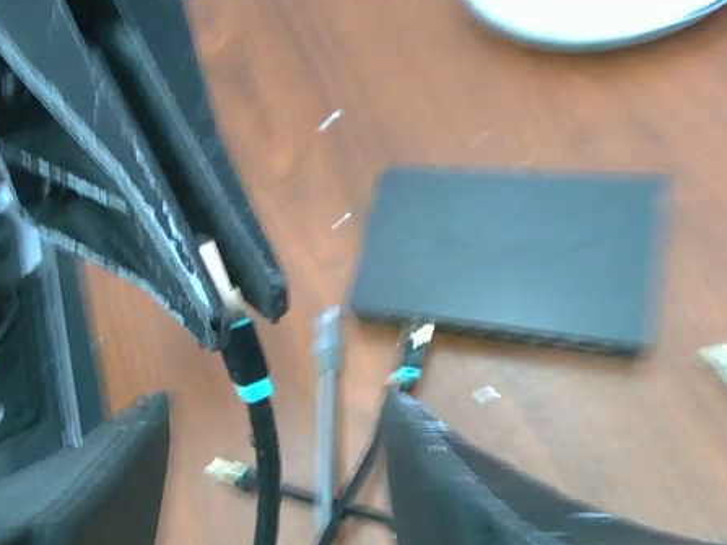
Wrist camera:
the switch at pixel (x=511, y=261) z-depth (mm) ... 353
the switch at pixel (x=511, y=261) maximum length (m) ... 0.162
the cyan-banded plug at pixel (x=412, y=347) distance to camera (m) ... 0.360
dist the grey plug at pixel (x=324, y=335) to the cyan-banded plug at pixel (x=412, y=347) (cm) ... 6.1
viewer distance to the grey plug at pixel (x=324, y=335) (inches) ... 15.7
